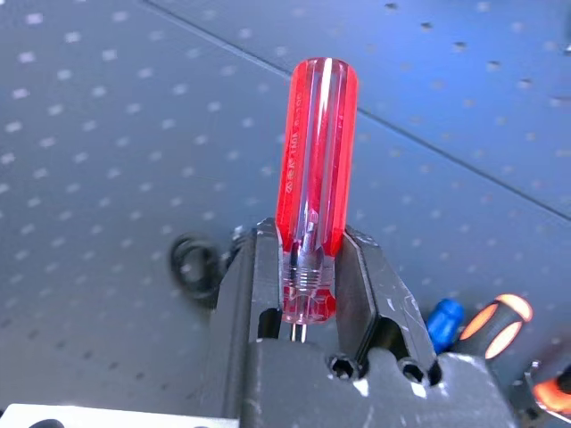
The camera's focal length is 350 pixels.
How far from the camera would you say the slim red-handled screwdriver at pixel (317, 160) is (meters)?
0.118 meters.
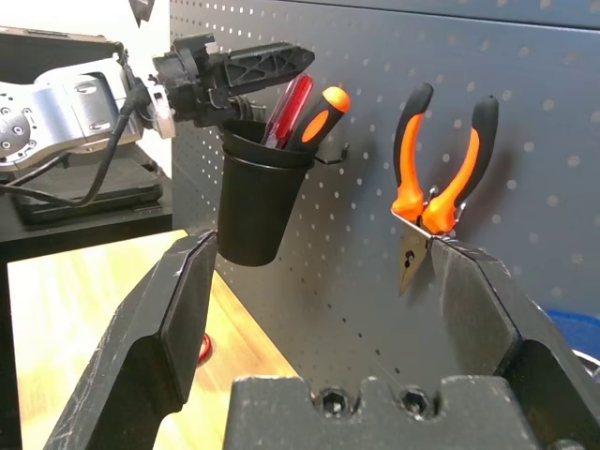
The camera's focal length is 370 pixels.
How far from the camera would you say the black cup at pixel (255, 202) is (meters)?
0.315 meters.
